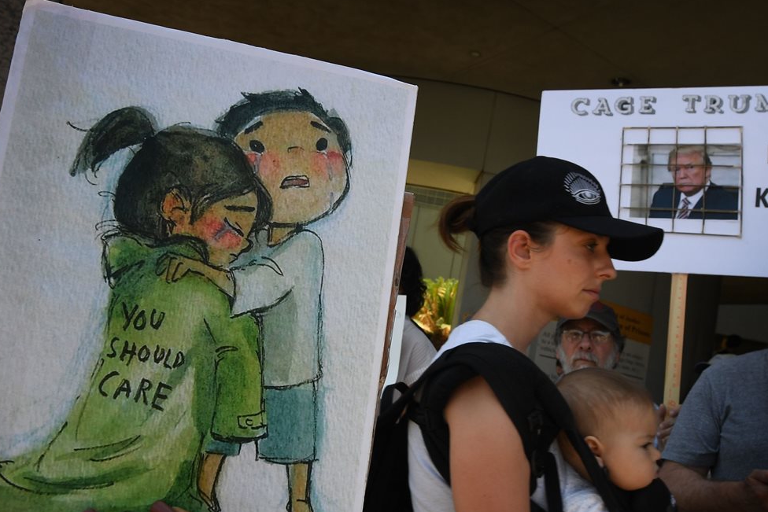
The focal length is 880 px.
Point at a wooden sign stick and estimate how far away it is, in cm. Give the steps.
Position in the image: (675, 340)
Endpoints: (670, 410), (680, 274)
Span in the image = √((680 − 670)² + (410 − 274)²) = 136 px
Real span ≈ 27.5 cm
Depth = focal length × real span ÷ span in the image = 880 × 27.5 ÷ 136 = 177.9 cm
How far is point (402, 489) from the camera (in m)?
1.135
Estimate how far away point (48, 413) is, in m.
0.859
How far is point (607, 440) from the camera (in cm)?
121.9
